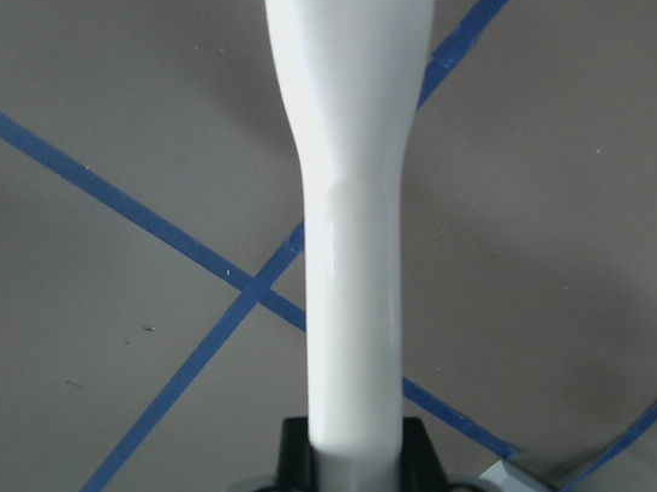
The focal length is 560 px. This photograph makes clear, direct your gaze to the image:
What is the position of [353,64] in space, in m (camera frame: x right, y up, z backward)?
(0.005, 0.039, -0.119)

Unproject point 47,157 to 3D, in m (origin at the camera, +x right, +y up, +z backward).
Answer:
(-0.123, 0.039, -0.240)

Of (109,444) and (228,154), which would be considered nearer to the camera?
(228,154)

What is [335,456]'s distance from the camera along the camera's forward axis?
128 mm

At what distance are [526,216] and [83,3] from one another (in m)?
0.219

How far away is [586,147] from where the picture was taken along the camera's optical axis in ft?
0.869

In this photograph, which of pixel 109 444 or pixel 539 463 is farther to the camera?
pixel 539 463

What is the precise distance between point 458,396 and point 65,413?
0.709 ft

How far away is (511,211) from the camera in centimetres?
27.4

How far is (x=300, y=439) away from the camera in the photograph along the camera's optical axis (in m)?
0.141

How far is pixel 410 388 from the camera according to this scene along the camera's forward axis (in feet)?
1.020

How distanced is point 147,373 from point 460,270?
172 millimetres

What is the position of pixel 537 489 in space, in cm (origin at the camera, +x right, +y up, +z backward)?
(12.7, -14.8, -33.8)

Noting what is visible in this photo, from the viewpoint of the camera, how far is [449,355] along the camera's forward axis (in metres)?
0.305

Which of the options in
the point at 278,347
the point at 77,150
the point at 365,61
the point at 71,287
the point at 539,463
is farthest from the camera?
the point at 539,463

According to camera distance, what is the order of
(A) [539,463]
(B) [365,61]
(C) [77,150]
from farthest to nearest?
1. (A) [539,463]
2. (C) [77,150]
3. (B) [365,61]

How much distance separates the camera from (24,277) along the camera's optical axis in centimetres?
26.1

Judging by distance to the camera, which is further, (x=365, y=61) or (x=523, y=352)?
(x=523, y=352)

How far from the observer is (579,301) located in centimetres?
29.9

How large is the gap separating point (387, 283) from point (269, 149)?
0.139 meters

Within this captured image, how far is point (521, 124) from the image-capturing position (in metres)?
0.257

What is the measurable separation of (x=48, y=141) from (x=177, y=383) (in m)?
0.138

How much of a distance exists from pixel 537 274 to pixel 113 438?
0.245 m
